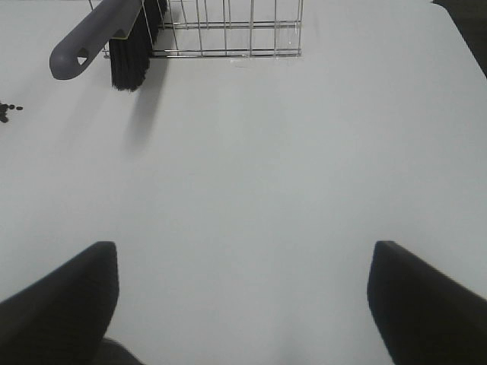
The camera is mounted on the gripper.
The camera sees the brush handle near (x=112, y=18) at a depth of 439 mm.
To face the brush handle near (x=112, y=18) head-on, the hand should translate 143 mm left and 77 mm up.
